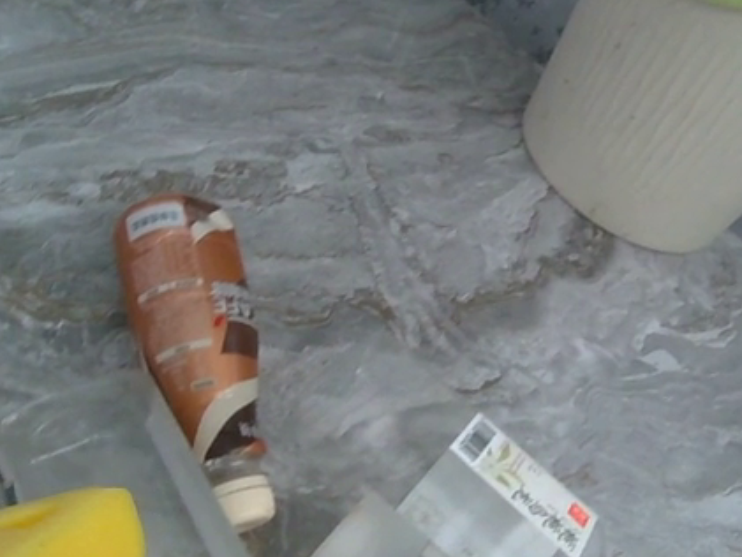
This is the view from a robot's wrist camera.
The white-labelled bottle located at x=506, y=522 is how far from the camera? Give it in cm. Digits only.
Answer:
32.1
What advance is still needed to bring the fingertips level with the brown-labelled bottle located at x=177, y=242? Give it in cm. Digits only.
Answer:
23.5
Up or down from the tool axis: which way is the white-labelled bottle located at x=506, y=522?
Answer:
down
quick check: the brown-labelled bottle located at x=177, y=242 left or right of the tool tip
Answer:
left
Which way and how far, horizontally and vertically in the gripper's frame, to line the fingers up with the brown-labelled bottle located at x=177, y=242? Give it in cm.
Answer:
14.7 left, 6.0 down
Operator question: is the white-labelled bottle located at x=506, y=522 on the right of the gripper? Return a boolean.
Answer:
true
